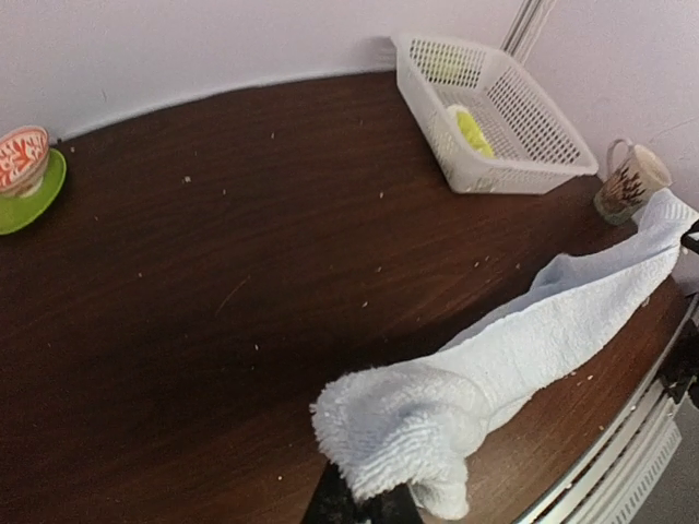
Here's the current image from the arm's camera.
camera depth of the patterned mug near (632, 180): 48.7 cm
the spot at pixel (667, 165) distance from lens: 54.5 cm
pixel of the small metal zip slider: Not visible
